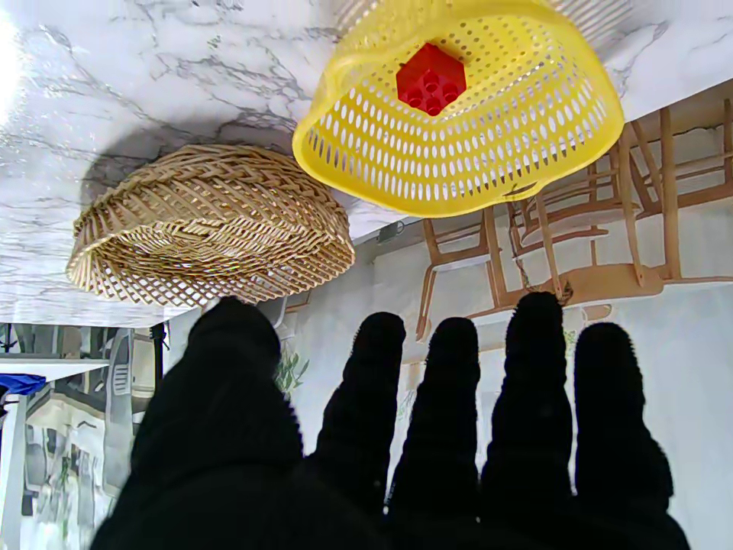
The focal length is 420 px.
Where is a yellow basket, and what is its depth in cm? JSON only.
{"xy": [532, 123], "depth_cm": 29.1}
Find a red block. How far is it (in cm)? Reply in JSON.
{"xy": [430, 77], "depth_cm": 25.0}
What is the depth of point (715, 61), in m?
0.29
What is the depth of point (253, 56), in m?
0.25
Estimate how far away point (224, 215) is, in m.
0.29
